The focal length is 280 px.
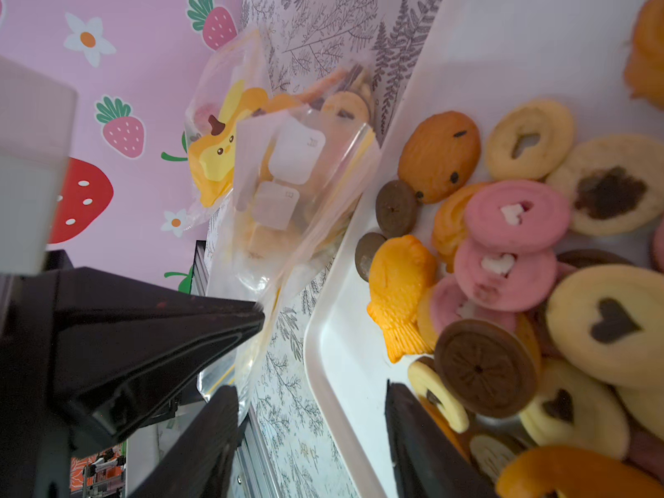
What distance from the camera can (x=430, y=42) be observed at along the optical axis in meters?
0.14

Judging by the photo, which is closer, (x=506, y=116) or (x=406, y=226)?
(x=506, y=116)

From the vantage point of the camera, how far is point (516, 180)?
112 millimetres

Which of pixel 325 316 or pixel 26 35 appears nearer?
pixel 325 316

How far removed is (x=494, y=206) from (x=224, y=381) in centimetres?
15.9

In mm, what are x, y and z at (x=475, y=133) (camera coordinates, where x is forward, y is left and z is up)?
(131, -64, 49)

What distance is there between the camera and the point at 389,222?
0.544 feet

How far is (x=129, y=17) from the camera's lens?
408 millimetres

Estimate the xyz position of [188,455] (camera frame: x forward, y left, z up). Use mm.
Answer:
(64, 34, -45)

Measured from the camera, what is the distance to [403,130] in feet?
0.53

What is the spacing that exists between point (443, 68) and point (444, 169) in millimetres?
52

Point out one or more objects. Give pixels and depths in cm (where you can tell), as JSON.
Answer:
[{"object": "bag", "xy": [296, 194]}, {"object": "cookies", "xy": [520, 258], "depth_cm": 10.2}]

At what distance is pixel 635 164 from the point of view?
0.09 metres

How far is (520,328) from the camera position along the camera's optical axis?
0.336 feet

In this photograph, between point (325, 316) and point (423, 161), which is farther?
point (325, 316)

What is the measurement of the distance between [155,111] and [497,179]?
0.57m

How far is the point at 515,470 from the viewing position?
95 mm

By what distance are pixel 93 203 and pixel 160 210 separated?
11.2cm
